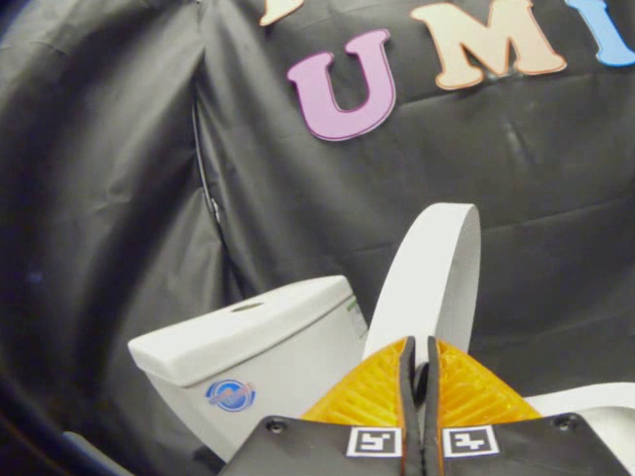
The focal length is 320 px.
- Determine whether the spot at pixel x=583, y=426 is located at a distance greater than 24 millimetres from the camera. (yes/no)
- Yes
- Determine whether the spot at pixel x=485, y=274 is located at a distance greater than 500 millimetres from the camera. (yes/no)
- Yes
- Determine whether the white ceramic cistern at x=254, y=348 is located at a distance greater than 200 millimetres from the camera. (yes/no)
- Yes
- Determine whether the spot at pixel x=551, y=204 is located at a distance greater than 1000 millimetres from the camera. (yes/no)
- No
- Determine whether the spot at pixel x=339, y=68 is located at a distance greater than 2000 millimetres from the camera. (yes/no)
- No
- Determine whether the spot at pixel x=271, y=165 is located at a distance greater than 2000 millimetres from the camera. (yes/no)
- No
